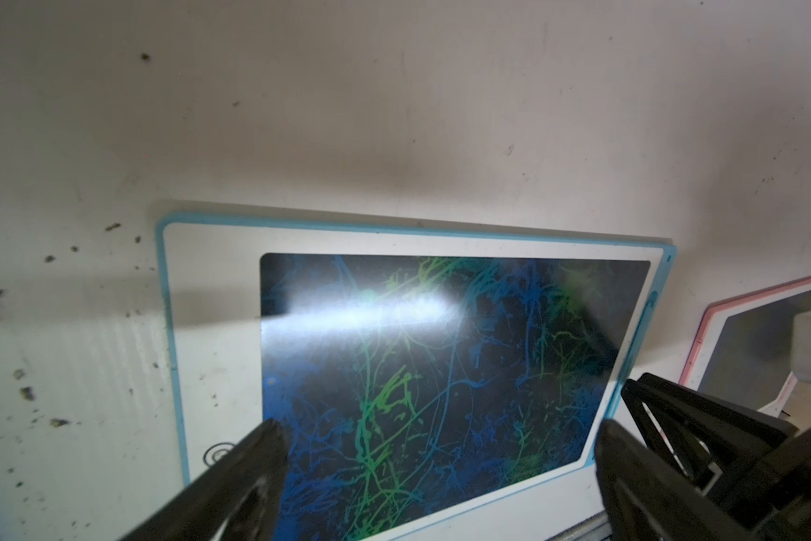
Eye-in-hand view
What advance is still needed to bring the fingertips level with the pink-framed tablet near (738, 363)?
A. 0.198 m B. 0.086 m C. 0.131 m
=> A. 0.198 m
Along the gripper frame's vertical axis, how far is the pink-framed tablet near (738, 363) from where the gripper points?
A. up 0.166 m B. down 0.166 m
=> B. down 0.166 m
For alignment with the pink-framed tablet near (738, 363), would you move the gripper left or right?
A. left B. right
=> B. right
